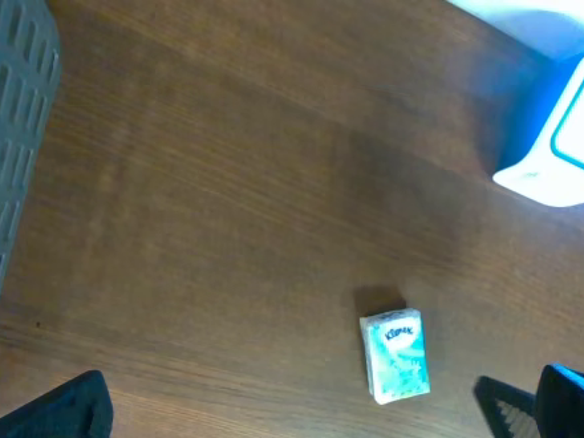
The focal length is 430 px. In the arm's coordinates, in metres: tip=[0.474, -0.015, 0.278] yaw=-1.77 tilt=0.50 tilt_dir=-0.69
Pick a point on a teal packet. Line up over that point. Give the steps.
Teal packet: at (392, 329)
Going straight down, the gripper lands at: (243, 271)
Gap right in the image ≈ 0.128 m
Gap up in the image ≈ -0.051 m
Image right, in the arm's axes = (cos(yaw), sin(yaw)) = (cos(-1.77), sin(-1.77)) = (-0.198, -0.980)
Image up, in the arm's axes = (-sin(yaw), cos(yaw)) = (0.980, -0.198)
Move = gap right * image right + gap up * image up = 0.128 * (-0.198, -0.980) + (-0.051) * (0.980, -0.198) = (-0.075, -0.115) m
New position = tip + move = (0.474, -0.015) + (-0.075, -0.115) = (0.399, -0.130) m
Length of the move = sqrt((-0.075)^2 + (-0.115)^2) = 0.137 m
Already lined up (within 0.02 m)? 0.137 >= 0.02, so no
